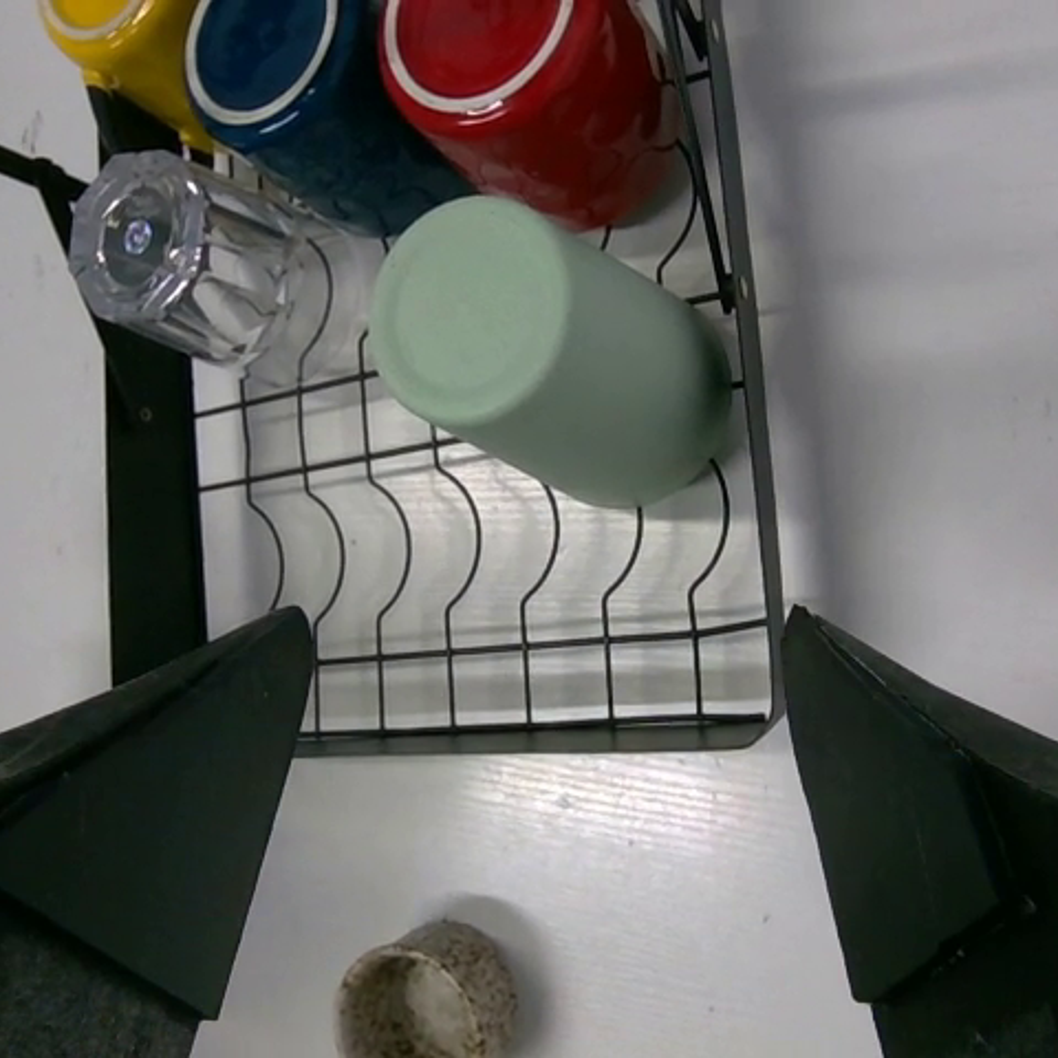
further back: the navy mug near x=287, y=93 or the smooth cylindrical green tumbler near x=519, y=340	the navy mug
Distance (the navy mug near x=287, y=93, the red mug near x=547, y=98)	100 millimetres
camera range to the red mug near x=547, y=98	270 millimetres
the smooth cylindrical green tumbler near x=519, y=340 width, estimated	62 millimetres
